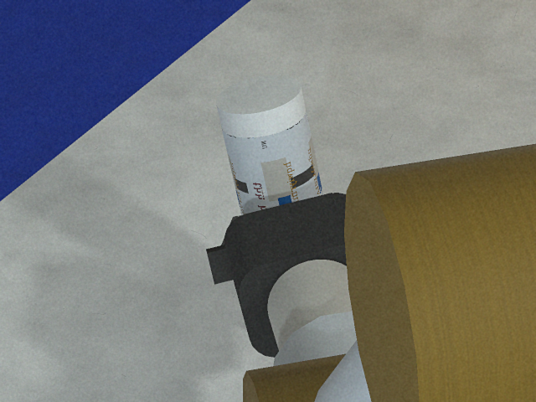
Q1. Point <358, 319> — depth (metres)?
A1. 0.603 m.

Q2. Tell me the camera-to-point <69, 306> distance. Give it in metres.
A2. 1.170 m.

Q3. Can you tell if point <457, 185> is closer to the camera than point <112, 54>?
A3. Yes.

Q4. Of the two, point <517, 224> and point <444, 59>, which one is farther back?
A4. Point <444, 59>.

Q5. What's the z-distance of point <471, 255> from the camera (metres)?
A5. 0.528 m.

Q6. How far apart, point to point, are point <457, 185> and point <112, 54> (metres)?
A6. 2.639 m.

